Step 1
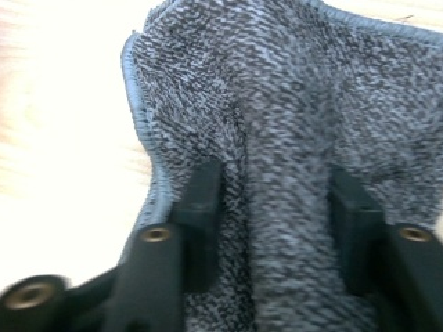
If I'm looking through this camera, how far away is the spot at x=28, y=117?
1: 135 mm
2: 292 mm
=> 1
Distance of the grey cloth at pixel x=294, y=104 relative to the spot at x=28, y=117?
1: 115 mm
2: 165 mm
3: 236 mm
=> 1
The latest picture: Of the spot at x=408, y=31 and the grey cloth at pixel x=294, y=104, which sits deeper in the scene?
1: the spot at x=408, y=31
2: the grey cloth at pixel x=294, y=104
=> 1
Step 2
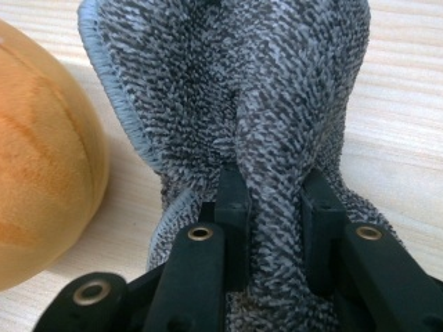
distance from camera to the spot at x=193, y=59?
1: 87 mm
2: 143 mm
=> 1
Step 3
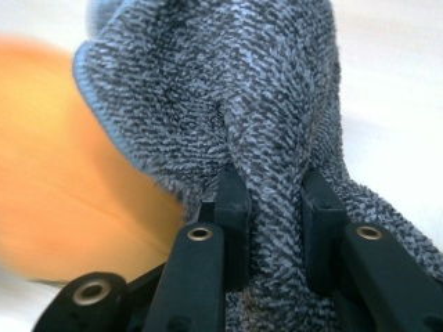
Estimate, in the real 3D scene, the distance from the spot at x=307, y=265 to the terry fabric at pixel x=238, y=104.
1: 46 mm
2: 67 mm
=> 1
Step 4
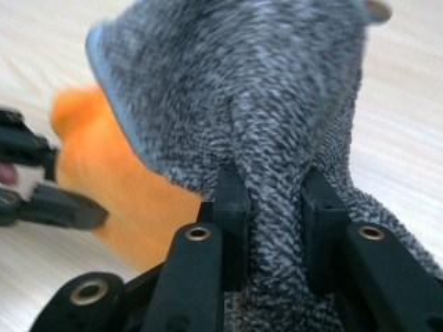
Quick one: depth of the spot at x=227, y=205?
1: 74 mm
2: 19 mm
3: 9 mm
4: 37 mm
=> 1
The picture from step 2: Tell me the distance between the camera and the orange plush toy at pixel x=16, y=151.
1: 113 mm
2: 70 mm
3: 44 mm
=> 1
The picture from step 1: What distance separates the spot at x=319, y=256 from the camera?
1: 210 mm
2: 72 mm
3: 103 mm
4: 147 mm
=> 2
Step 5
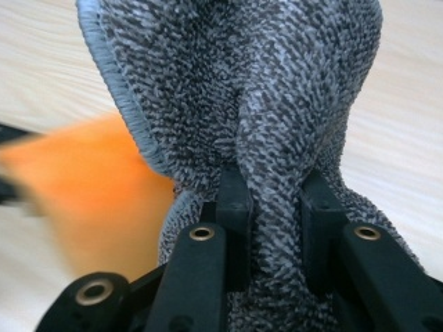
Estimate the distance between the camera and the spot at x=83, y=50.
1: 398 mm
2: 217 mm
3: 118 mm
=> 1
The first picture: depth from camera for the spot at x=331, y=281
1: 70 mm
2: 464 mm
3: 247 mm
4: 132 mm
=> 1
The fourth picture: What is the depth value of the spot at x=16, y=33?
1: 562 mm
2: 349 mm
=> 2
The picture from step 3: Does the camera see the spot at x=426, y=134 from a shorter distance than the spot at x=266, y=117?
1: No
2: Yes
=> 1
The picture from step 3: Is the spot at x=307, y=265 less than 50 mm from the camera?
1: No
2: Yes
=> 1
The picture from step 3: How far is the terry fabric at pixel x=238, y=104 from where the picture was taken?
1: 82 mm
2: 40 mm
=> 1
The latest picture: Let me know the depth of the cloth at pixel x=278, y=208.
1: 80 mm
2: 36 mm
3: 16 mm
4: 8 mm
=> 1
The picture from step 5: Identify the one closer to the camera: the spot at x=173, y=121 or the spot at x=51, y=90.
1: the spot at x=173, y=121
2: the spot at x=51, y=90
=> 1
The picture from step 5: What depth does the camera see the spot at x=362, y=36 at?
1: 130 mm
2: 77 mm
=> 2
